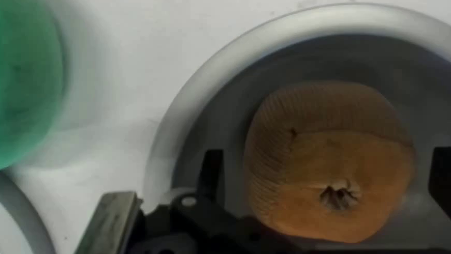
<question>If this photo were printed mirror-reversed across a two-page spread, which page would the plushy be on, left or right?</question>
<answer>Left.</answer>
<question>Would cropping away the left half of the photo leave the part of the round grey sink at <359, 18> in it?</question>
<answer>Yes.</answer>
<question>If the camera turned toward the plushy and badly overshot, from which edge of the view would the plushy leave, left or right?</question>
<answer>Left.</answer>
